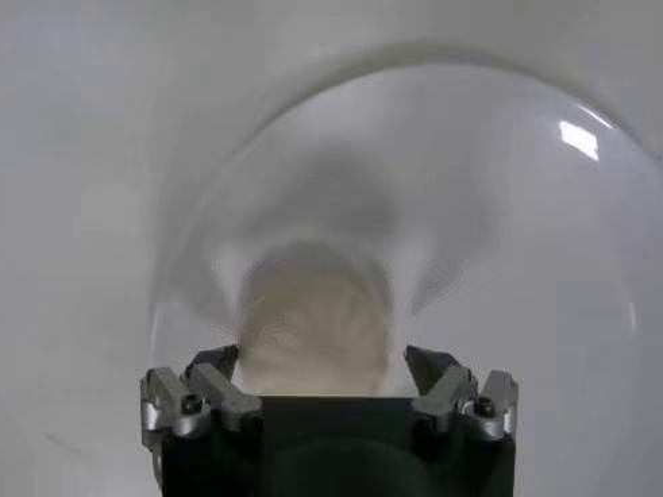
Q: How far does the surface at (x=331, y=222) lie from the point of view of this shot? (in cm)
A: Around 24.6 cm.
